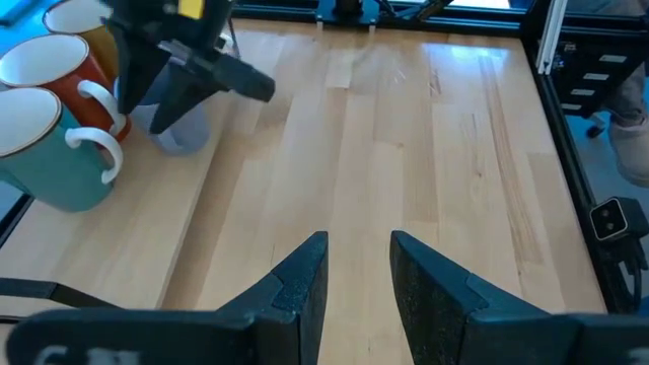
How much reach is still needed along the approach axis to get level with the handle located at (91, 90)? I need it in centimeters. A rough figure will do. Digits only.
28

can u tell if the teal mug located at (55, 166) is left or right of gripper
left

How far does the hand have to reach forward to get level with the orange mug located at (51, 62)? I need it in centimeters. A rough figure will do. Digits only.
29

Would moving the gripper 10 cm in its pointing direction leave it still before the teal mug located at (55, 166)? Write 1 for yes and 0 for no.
1

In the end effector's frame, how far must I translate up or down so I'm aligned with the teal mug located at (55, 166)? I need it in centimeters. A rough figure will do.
down by 4

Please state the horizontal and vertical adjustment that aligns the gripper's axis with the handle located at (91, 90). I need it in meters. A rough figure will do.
left by 0.28, up by 0.03

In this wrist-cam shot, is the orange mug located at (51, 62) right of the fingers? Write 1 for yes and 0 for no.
0

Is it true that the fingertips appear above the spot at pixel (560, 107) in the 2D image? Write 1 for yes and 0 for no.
0

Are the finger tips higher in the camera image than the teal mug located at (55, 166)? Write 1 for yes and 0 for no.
0

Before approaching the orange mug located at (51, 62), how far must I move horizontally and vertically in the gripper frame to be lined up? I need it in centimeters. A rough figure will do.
left by 32, up by 6

